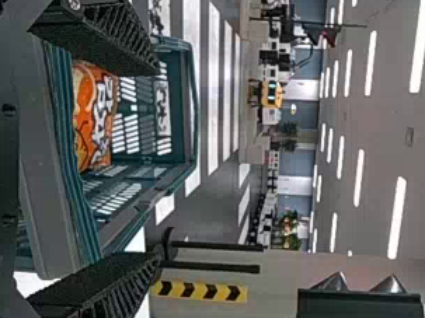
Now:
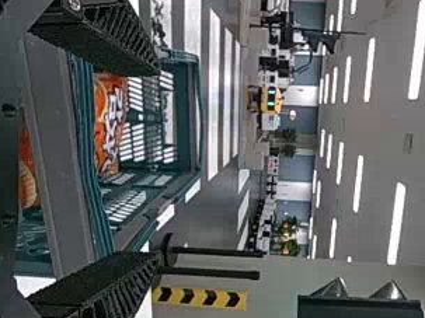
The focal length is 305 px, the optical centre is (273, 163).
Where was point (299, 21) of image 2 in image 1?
[300, 14]
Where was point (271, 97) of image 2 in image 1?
[271, 91]
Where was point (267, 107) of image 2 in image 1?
[267, 101]
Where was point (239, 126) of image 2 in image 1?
[239, 121]
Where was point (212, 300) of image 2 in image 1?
[212, 294]
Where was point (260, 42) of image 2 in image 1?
[260, 36]
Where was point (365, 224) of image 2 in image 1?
[366, 219]
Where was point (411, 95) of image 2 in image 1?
[412, 89]
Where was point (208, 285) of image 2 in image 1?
[209, 279]
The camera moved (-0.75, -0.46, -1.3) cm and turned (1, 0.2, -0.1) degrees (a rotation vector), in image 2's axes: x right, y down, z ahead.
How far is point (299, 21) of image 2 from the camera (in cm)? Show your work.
Match in image 1: (300, 14)
Lens distortion: small
Without the rotation = (300, 14) rotated by (-1, -0.2, 0.1) degrees = (299, 21)
Parallax in x = 299 - 299 = 0 px, too small to triangulate
Depth ≈ 1066.1 cm
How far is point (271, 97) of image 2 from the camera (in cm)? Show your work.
Match in image 1: (271, 91)
Lens distortion: small
Without the rotation = (271, 91) rotated by (-1, -0.2, 0.1) degrees = (270, 97)
Parallax in x = 270 - 271 = -1 px, too small to triangulate
Depth ≈ 690.6 cm
